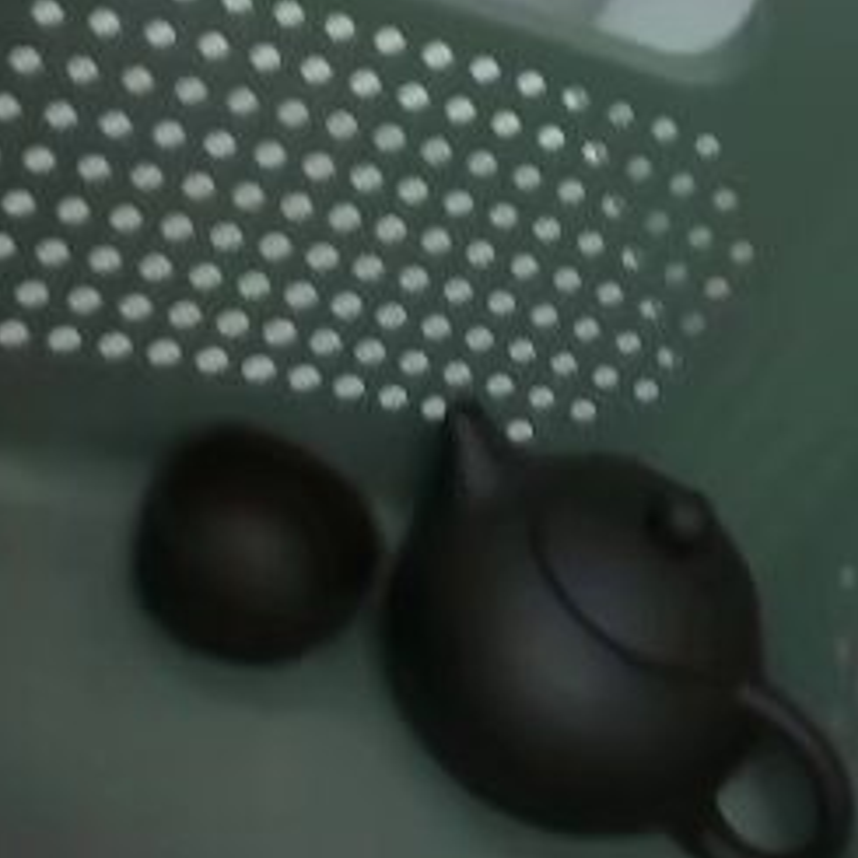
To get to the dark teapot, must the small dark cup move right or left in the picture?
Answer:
right
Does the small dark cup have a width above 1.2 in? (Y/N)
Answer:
Y
